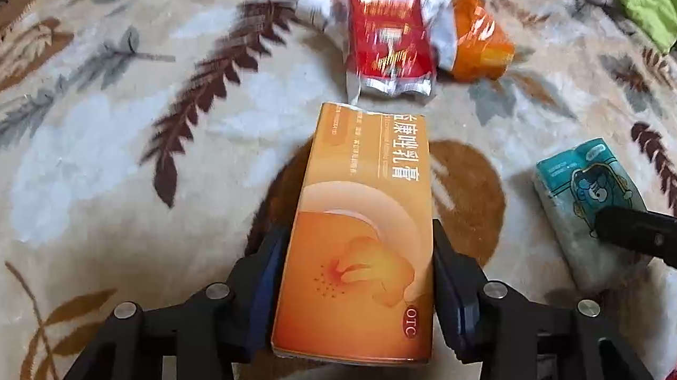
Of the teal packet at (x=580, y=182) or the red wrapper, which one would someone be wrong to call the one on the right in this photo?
the red wrapper

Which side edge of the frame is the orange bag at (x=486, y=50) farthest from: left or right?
left

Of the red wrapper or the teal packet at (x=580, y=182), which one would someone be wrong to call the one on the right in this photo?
the red wrapper

